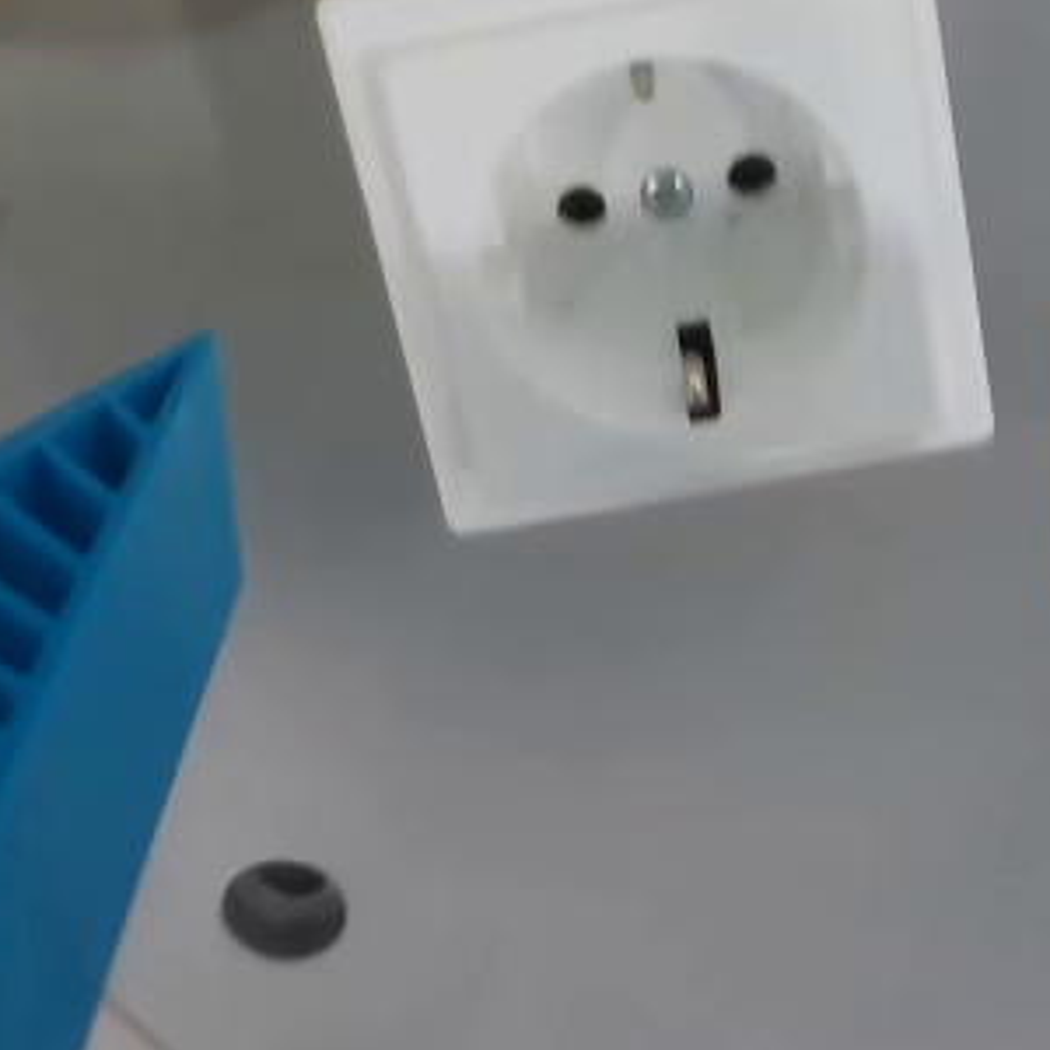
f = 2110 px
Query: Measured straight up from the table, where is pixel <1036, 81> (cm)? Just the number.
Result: 0.0
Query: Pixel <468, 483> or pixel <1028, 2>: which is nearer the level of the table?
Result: pixel <1028, 2>
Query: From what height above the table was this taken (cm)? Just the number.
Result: 25.4
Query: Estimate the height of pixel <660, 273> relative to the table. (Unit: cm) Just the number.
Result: 3.3
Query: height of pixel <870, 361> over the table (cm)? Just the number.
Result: 4.8
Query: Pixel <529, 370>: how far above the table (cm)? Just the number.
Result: 4.6
